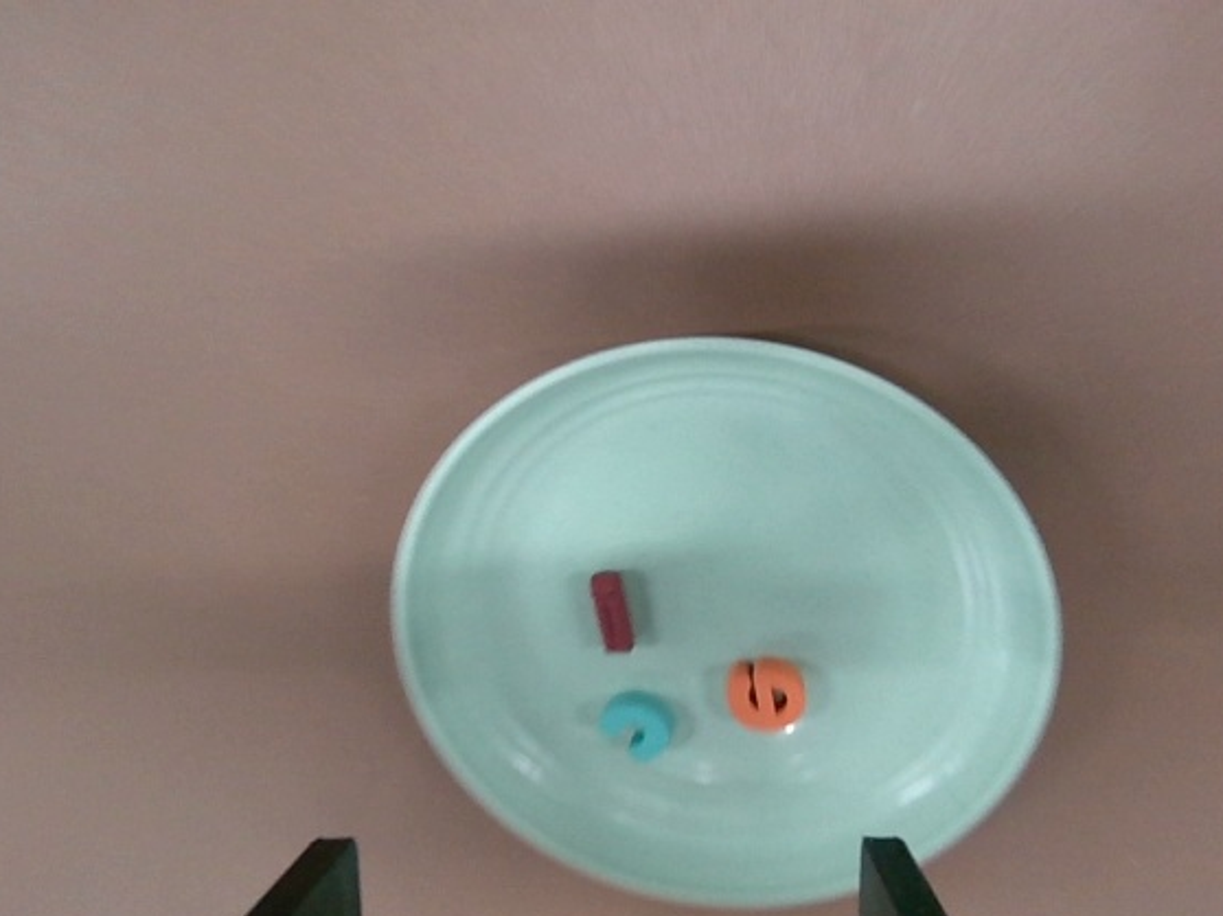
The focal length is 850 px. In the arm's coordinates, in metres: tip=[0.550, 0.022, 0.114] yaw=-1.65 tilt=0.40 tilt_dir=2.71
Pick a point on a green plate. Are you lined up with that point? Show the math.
Green plate: at (783, 505)
Where the gripper would land: (684, 571)
Gap right in the picture ≈ 0.030 m
Gap up in the picture ≈ 0.023 m
Picture right, in the arm's axes = (cos(yaw), sin(yaw)) = (cos(-1.65), sin(-1.65)) = (-0.079, -0.997)
Picture up, in the arm's axes = (-sin(yaw), cos(yaw)) = (0.997, -0.079)
Move = gap right × picture right + gap up × picture up = 0.030 × (-0.079, -0.997) + 0.023 × (0.997, -0.079) = (0.021, -0.032) m
Goal = tip + move = (0.550, 0.022) + (0.021, -0.032) = (0.571, -0.010) m
Length of the move = √(0.021² + (-0.032)²) = 0.038 m
Lined up (within 0.02 m)? 0.038 ≥ 0.02, so no
